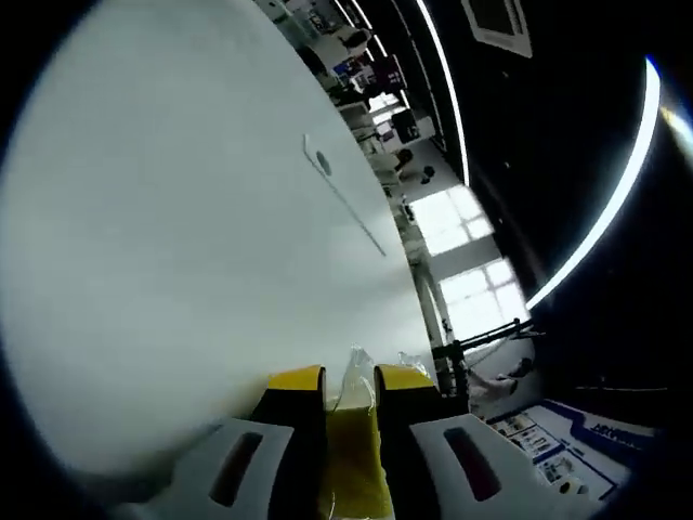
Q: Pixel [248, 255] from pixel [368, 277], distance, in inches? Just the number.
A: 8
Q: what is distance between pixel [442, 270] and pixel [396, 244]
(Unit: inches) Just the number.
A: 179
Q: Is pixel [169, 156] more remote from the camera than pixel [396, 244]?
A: no
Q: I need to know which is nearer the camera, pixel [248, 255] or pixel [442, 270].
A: pixel [248, 255]
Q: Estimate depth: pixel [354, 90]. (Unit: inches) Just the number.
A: 87
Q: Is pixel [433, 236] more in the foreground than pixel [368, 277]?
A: no
